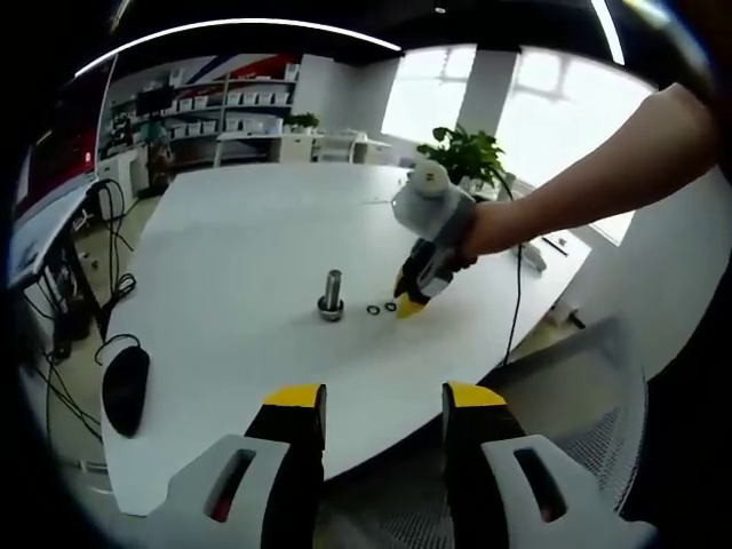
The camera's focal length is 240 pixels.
* **farther object (the washers at (x=390, y=307) | the stud at (x=332, y=295)):** the washers
* **the point at (x=376, y=200) depth estimate:** 76.0 centimetres
* **foreground pick, the point at (x=392, y=373) vs the point at (x=300, y=116):** the point at (x=392, y=373)
* **extra depth of the point at (x=223, y=102) over the point at (x=422, y=483):** 294.8 centimetres
* **the potted plant at (x=464, y=149) z distance from camera:** 92.2 centimetres
